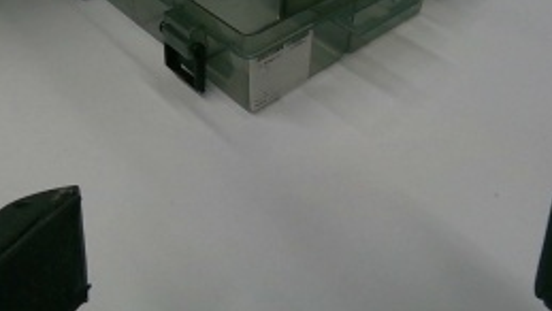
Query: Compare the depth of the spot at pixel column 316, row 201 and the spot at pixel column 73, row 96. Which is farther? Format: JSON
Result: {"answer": "spot at pixel column 73, row 96"}
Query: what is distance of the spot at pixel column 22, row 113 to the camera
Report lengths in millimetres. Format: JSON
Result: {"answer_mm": 212}
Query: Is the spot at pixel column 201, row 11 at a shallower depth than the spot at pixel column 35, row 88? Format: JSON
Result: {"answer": true}
